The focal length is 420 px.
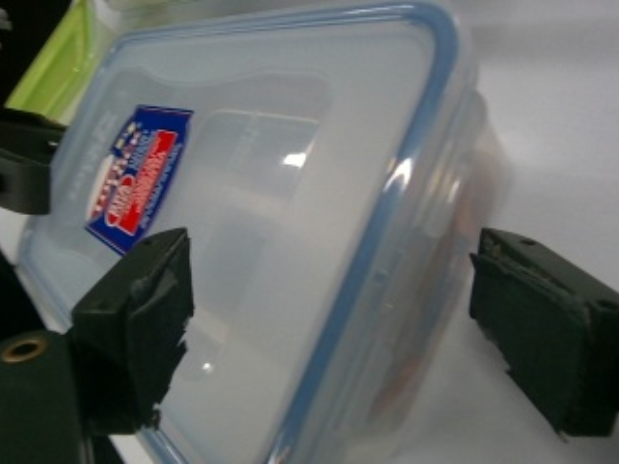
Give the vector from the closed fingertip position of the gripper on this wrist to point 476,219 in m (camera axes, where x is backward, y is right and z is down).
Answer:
(-0.031, 0.051, -0.011)

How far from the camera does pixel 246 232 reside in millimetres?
103

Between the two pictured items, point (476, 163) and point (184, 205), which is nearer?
point (184, 205)

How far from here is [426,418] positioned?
0.135 meters

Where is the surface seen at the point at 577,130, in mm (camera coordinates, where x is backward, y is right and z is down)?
(-133, 84, -32)

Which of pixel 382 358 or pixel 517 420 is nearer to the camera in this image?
pixel 382 358

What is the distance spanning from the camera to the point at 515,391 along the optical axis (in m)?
0.123

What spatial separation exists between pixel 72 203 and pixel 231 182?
98mm

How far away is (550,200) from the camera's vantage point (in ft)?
0.433

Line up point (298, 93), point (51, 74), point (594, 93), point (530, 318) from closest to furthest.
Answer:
1. point (530, 318)
2. point (298, 93)
3. point (594, 93)
4. point (51, 74)

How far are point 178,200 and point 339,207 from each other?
0.056 meters

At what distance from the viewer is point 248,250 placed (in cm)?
10.1

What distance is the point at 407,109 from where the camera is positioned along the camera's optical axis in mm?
88

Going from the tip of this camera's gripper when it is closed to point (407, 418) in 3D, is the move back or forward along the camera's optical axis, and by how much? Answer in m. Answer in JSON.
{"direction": "forward", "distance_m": 0.026}

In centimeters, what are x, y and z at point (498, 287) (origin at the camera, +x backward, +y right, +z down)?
(-8.8, 3.9, 1.1)

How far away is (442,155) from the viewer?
0.277 feet

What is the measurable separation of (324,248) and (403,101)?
3.5 cm

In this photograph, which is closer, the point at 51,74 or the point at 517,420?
the point at 517,420

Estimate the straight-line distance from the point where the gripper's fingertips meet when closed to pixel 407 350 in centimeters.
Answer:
5.5

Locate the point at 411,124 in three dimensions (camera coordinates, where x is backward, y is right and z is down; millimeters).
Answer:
(-87, 21, -22)

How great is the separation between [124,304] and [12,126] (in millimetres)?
233

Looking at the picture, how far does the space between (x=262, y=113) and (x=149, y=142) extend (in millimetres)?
53

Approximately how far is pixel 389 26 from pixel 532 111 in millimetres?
74

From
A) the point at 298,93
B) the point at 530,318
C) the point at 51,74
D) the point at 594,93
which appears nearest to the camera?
the point at 530,318

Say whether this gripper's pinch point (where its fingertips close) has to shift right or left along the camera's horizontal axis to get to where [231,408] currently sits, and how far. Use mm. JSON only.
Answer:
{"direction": "left", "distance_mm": 23}

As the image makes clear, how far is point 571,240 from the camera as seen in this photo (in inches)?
4.94

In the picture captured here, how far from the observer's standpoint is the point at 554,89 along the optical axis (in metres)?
0.140
